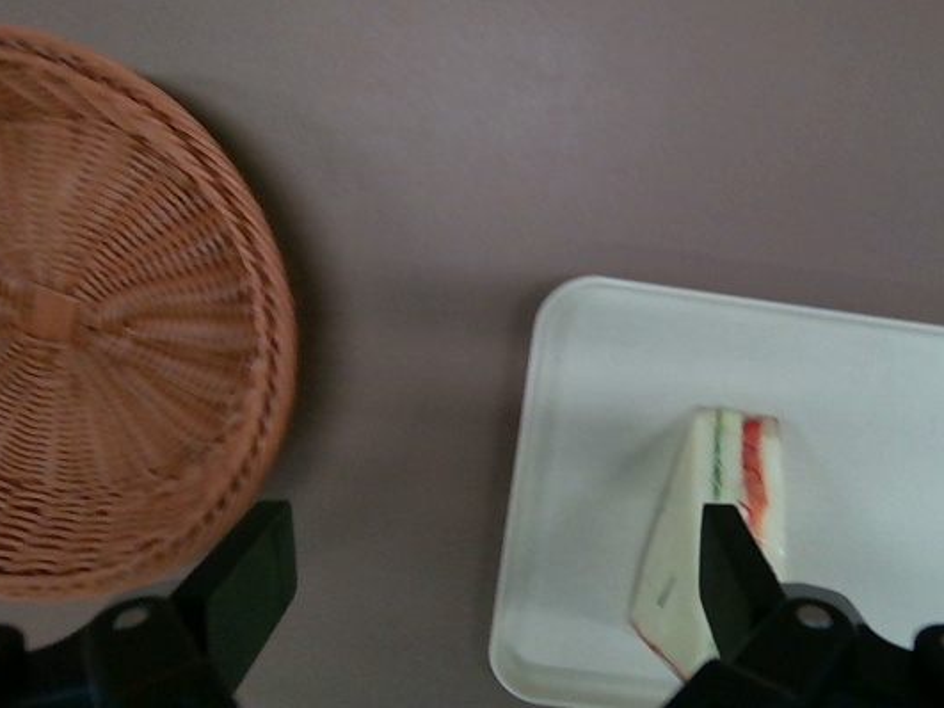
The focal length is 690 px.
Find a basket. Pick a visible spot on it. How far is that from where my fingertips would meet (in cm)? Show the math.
Where the fingertips would meet: at (502, 511), depth: about 16.3 cm
Basket: at (107, 353), depth: about 38.6 cm
Ahead = object depth - fingertip depth = 38.6 - 16.3 = 22.3 cm
Right of the fingertips: about -24.0 cm
Down from the fingertips: about -1.7 cm
Distance = sqrt(ahead^2 + right^2 + down^2) = sqrt(22.3^2 + (-24.0)^2 + (-1.7)^2) = 32.8 cm
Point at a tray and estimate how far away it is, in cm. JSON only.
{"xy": [941, 388], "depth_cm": 39.7}
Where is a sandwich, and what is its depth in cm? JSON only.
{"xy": [706, 474], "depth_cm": 39.4}
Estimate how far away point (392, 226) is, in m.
0.39
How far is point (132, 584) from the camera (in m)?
0.36
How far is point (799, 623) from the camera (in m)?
0.10
